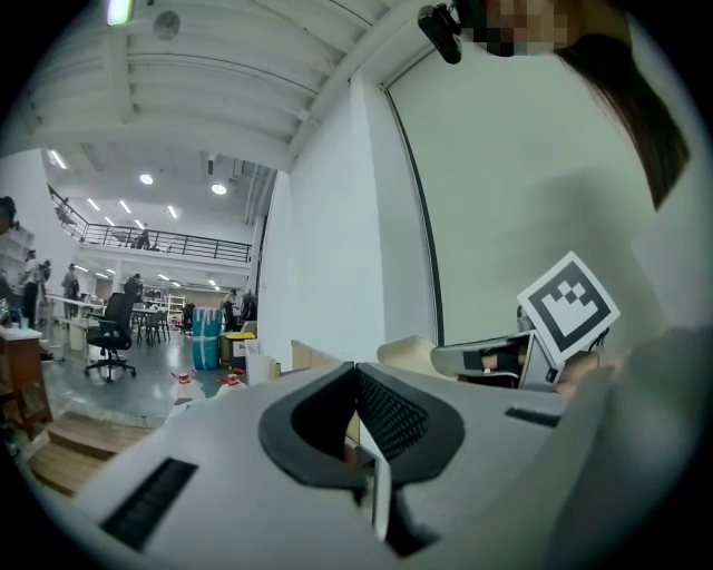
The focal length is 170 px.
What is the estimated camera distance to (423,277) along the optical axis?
0.51 m

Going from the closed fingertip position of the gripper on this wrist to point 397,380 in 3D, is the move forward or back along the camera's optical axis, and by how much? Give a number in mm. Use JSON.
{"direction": "back", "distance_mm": 30}

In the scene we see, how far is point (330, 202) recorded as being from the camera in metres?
0.68

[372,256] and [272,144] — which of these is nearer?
[372,256]

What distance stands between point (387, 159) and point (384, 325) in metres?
0.56

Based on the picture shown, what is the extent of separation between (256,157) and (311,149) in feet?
2.28

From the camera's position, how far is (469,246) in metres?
0.44

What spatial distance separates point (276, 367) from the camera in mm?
1137

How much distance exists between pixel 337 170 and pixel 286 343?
3.384 ft

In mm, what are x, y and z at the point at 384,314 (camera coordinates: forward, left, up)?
(371, -68, -73)

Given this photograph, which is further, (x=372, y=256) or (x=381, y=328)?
(x=372, y=256)

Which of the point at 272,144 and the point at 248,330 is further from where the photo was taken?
the point at 248,330

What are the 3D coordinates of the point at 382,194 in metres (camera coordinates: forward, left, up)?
(0.451, -0.081, 0.256)

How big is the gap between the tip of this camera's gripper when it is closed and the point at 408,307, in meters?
0.35

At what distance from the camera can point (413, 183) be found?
0.59 meters

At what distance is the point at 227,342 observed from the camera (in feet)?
6.87

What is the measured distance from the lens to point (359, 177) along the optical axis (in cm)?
51.3

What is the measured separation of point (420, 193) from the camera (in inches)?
22.72

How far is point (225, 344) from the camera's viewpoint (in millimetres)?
2115

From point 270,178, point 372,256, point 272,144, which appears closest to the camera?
point 372,256

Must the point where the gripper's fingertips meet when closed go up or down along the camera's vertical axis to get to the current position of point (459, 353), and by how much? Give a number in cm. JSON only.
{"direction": "down", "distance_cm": 2.6}

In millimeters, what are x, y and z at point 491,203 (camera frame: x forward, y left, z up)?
(383, -400, 232)

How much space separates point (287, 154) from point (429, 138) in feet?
5.26

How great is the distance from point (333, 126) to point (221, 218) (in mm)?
6379

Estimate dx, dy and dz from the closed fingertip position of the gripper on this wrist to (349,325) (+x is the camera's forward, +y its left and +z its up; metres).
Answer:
(0.368, 0.024, -0.073)

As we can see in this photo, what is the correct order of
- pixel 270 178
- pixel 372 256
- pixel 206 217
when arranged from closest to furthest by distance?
pixel 372 256
pixel 270 178
pixel 206 217

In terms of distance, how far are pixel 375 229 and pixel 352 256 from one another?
0.385ft
